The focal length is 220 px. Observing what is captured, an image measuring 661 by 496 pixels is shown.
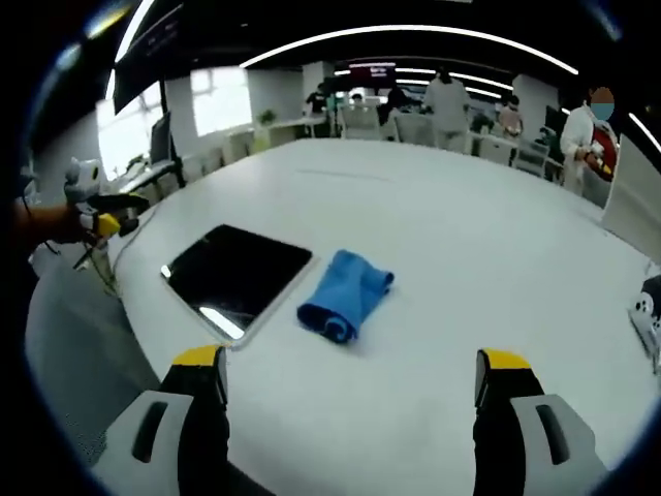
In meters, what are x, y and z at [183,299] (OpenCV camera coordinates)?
(-0.210, 0.060, 0.225)

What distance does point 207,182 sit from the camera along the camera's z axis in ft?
2.21

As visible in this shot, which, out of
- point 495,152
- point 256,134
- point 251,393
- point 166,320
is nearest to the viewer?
point 251,393

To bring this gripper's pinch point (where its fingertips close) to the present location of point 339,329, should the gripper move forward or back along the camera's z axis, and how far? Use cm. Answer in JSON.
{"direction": "forward", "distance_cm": 4.9}

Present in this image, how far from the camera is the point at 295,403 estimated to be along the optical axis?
5.62 inches

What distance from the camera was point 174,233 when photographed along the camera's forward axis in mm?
380

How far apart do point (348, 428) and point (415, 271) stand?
19.3 cm

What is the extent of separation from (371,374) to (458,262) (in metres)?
0.19

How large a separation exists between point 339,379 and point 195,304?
0.19 metres

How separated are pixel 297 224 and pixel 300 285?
0.472 feet

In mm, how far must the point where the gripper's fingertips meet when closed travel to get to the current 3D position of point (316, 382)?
69

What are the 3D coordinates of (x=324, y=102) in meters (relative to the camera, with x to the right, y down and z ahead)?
(-0.391, -3.107, 3.718)

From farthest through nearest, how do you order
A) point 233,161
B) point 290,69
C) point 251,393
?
1. point 290,69
2. point 233,161
3. point 251,393

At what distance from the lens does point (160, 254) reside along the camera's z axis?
1.041 ft

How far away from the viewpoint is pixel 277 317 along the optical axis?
21.4cm

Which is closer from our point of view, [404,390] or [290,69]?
[404,390]

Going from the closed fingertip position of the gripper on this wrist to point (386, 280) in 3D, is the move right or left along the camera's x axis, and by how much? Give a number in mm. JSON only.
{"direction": "right", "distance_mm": 34}

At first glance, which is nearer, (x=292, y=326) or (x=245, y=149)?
(x=292, y=326)

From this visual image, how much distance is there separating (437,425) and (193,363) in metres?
0.17

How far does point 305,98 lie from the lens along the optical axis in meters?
5.35

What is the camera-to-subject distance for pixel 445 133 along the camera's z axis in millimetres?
1930

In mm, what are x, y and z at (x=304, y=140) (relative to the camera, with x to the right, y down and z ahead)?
(-244, -699, 1202)

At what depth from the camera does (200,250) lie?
30.9 centimetres

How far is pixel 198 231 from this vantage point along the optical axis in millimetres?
370

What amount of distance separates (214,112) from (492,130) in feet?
17.65

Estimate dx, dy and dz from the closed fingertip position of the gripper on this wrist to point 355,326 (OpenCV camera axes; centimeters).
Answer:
(-0.1, 0.4, 4.4)

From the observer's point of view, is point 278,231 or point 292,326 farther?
point 278,231
